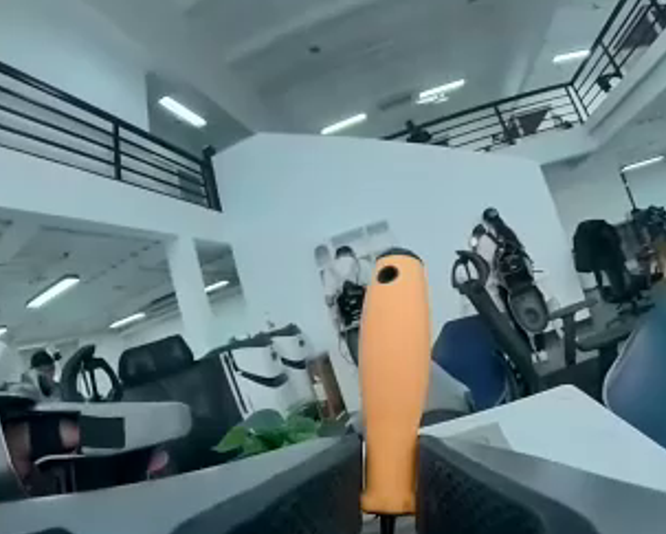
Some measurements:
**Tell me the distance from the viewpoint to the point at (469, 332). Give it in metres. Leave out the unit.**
1.593

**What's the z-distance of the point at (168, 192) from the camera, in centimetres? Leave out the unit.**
392.8

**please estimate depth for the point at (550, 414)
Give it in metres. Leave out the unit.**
0.497

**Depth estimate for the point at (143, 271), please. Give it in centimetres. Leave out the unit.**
470.3

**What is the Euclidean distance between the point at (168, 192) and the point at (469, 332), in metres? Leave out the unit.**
3.811

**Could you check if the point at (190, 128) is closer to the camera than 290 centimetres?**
No

